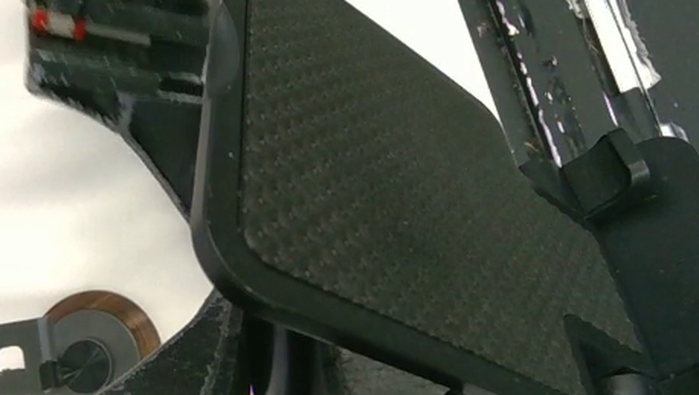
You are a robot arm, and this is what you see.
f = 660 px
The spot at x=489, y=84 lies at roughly 41.1 cm from the camera.
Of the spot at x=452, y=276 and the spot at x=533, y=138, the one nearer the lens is the spot at x=452, y=276.
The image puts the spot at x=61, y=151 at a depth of 43.3 cm.
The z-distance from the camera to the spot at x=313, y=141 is 8.6 cm.
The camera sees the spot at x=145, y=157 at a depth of 28.3 cm.
